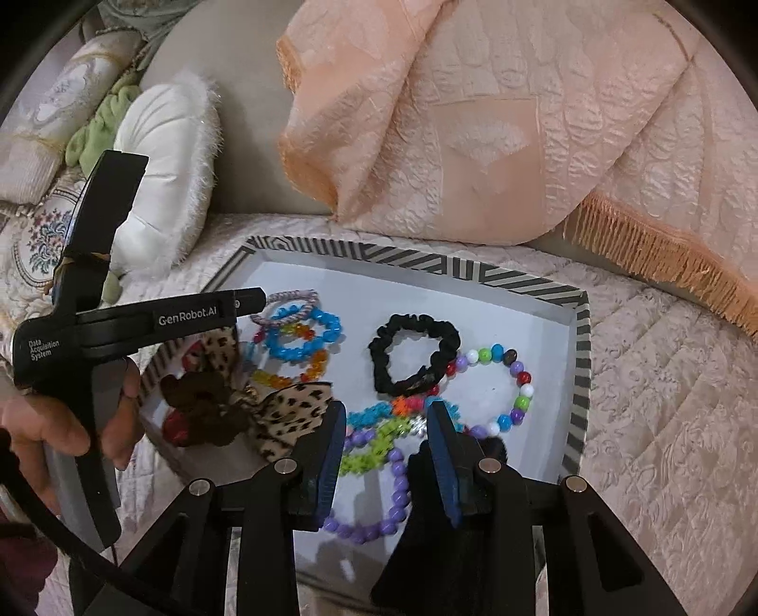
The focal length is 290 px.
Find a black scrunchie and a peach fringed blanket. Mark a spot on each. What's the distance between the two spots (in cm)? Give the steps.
Black scrunchie: at (427, 377), depth ≈ 17.5 cm
Peach fringed blanket: at (462, 121), depth ≈ 19.0 cm
Offset in the image plane ≈ 20.9 cm
Depth offset = 19.0 − 17.5 = 1.5 cm
Distance = √(offset in the image plane² + depth offset²) = √(20.9² + 1.5²) = 21.0 cm
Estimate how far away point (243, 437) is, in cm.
19.1
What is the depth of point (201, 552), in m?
0.044
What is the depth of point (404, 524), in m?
0.140
